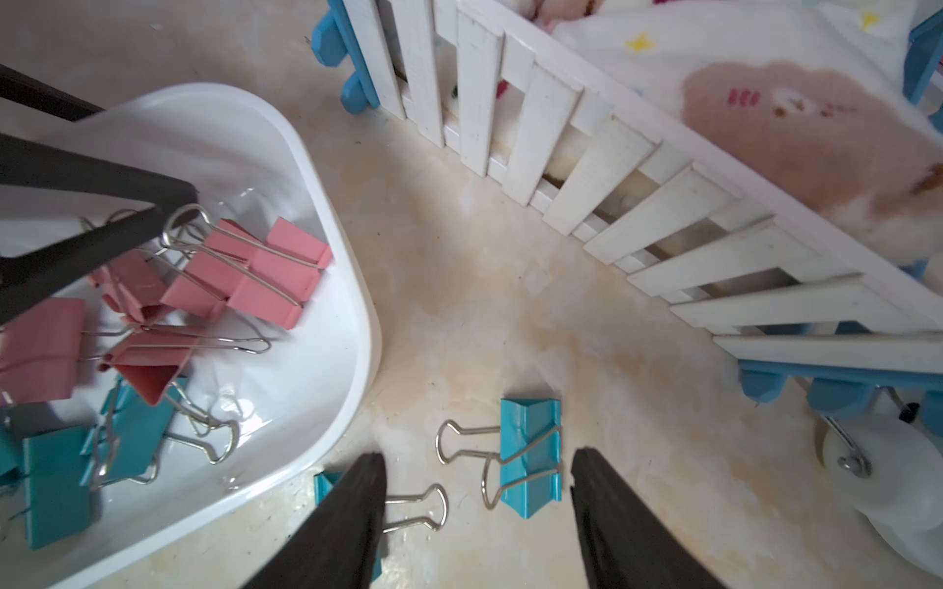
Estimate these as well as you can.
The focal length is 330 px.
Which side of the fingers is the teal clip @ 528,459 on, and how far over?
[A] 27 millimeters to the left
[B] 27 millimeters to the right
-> B
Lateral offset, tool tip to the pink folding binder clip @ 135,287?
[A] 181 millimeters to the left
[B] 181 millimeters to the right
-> A
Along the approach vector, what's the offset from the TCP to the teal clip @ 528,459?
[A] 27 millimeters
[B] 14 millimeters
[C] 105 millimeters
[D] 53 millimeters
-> D
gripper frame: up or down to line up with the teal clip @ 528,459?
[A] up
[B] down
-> B
